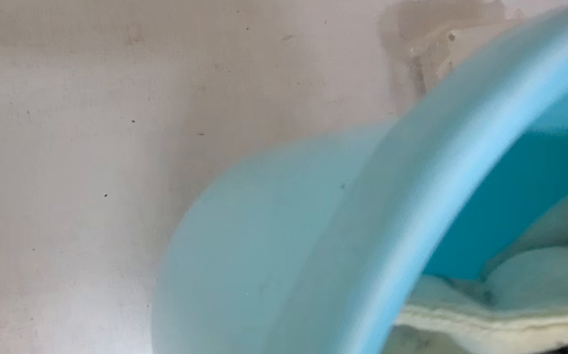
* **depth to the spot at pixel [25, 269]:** 26 cm
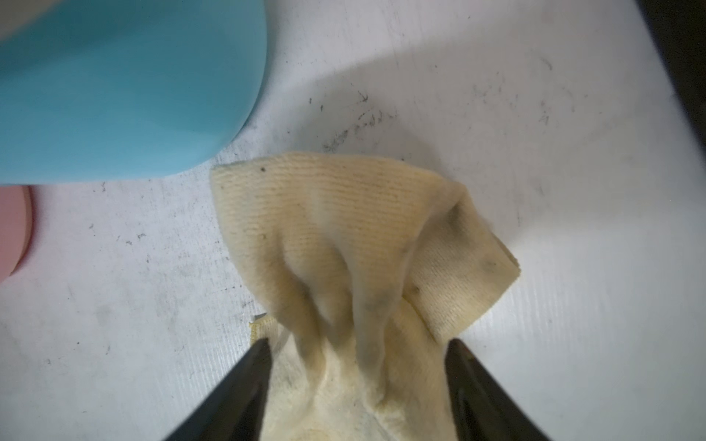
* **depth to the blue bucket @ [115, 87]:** 9 cm
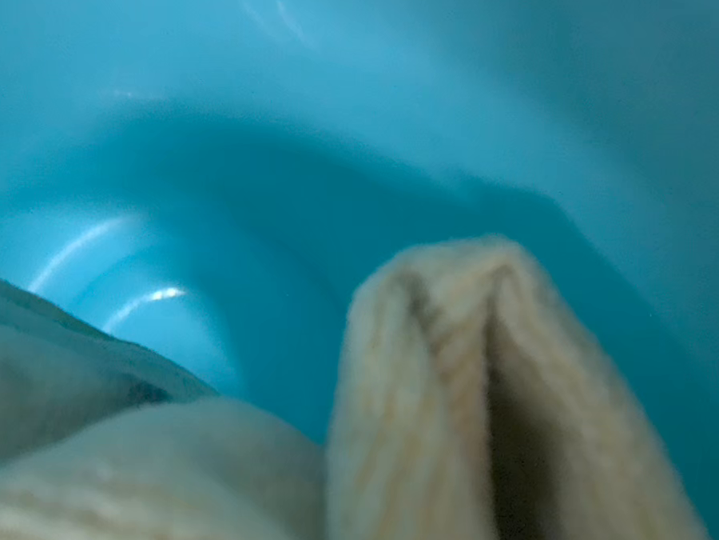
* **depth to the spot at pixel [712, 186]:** 6 cm
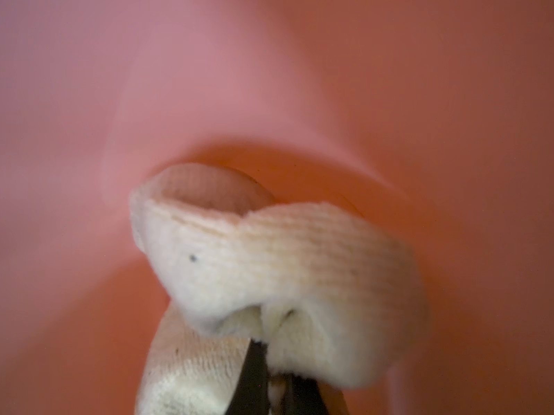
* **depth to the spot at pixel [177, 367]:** 9 cm
